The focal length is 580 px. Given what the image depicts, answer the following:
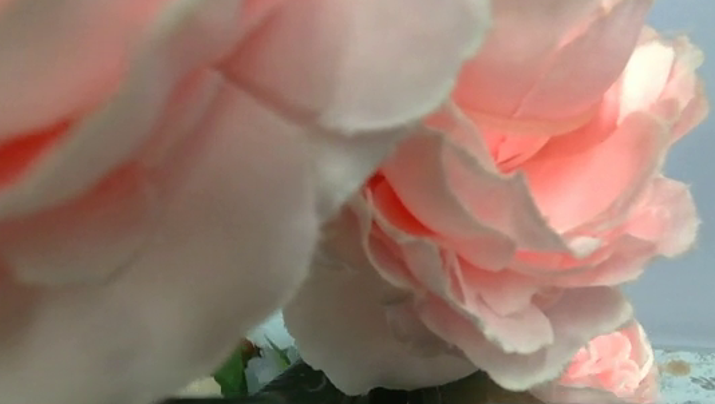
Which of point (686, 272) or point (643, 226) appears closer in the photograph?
point (643, 226)

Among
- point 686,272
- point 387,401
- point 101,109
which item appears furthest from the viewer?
point 686,272

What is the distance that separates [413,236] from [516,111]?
20 millimetres

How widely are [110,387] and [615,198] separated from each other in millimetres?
61

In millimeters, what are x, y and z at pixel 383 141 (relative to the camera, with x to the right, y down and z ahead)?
(3, -6, 61)

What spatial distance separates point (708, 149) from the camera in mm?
604

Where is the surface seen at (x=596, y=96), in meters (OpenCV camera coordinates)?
(0.031, -0.014, 0.072)

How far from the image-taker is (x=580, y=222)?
7.1 cm

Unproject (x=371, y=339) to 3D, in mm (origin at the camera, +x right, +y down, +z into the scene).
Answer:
(2, 20, 84)

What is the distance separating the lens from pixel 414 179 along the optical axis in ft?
0.225

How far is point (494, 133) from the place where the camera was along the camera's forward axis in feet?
0.236

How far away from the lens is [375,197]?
0.236 ft

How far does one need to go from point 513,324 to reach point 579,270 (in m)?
0.011

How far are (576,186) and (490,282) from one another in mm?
17

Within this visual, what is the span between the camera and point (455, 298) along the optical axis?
0.236 ft

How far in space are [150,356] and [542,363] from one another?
0.049 metres

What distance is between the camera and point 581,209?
0.071 meters

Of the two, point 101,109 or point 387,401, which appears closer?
point 101,109

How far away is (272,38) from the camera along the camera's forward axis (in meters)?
0.057

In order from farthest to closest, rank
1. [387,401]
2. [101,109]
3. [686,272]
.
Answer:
[686,272], [387,401], [101,109]

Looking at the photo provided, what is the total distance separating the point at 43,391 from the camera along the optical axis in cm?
5.4

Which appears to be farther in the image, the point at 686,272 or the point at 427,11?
the point at 686,272
